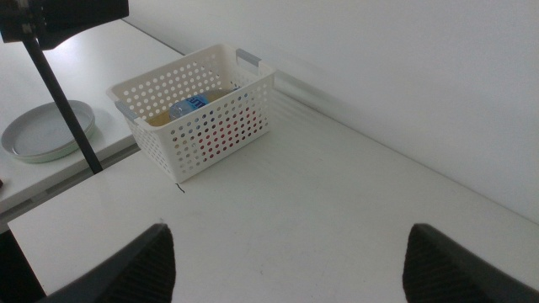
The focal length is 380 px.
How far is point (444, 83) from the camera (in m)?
0.603
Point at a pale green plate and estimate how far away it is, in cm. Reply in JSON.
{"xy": [46, 130], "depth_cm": 79.1}
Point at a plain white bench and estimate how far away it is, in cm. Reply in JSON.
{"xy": [320, 209], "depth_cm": 64.4}
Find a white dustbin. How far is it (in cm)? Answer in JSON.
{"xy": [214, 126], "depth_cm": 67.1}
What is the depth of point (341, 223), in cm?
62.2
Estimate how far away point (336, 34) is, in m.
0.703
